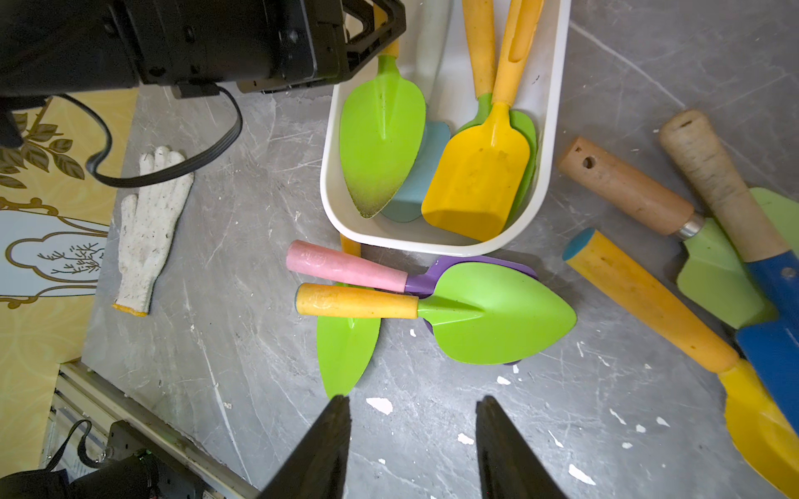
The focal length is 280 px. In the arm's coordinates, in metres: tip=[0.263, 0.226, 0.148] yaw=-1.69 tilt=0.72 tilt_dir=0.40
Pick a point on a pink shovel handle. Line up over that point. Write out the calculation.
Pink shovel handle: pixel (346, 267)
Spot straight below the gripper: (474, 347)
Offset right in the picture ≈ -0.097 m
Offset up in the picture ≈ 0.058 m
Picture right, in the arm's axes = (cos(yaw), sin(yaw)) = (cos(-1.69), sin(-1.69)) = (-0.119, -0.993)
Picture up, in the arm's axes = (-sin(yaw), cos(yaw)) = (0.993, -0.119)
Move = offset right * picture right + offset up * picture up = -0.097 * (-0.119, -0.993) + 0.058 * (0.993, -0.119) = (0.069, 0.089) m
Goal = tip + move = (0.263, 0.226) + (0.069, 0.089) = (0.332, 0.315) m
Length of the move = sqrt(0.069^2 + 0.089^2) = 0.113 m
Already lined up (within 0.02 m)? 0.113 >= 0.02, so no
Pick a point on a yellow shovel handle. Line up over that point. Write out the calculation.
Yellow shovel handle: pixel (356, 300)
Spot straight below the gripper: (474, 347)
Offset right in the picture ≈ -0.089 m
Offset up in the picture ≈ 0.033 m
Picture right, in the arm's axes = (cos(yaw), sin(yaw)) = (cos(-1.69), sin(-1.69)) = (-0.119, -0.993)
Picture up, in the arm's axes = (-sin(yaw), cos(yaw)) = (0.993, -0.119)
Move = offset right * picture right + offset up * picture up = -0.089 * (-0.119, -0.993) + 0.033 * (0.993, -0.119) = (0.043, 0.084) m
Goal = tip + move = (0.263, 0.226) + (0.043, 0.084) = (0.306, 0.310) m
Length of the move = sqrt(0.043^2 + 0.084^2) = 0.094 m
Already lined up (within 0.02 m)? 0.094 >= 0.02, so no
